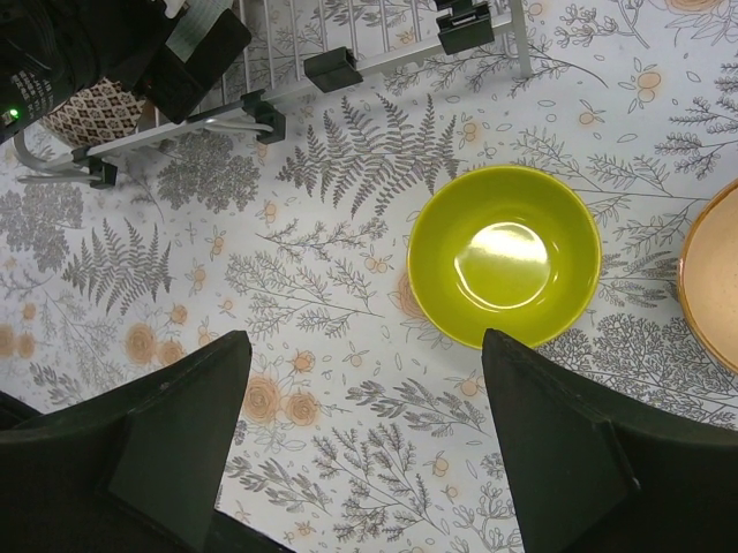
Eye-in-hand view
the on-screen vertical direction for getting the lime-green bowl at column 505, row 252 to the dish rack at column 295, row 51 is up
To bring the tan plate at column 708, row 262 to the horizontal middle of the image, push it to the left.
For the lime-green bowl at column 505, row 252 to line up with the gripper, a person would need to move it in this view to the left.
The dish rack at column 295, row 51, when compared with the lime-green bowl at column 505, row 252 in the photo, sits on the left.
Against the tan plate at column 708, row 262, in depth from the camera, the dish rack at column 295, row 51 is farther.
